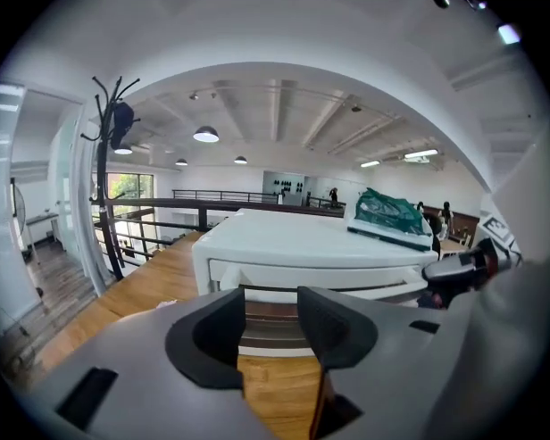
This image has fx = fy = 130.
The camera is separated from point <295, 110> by 3.53 m.
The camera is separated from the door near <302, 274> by 0.15 m.
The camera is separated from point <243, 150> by 6.05 m.
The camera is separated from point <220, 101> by 2.84 m.
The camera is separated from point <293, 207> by 1.02 m.
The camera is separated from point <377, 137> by 3.67 m.
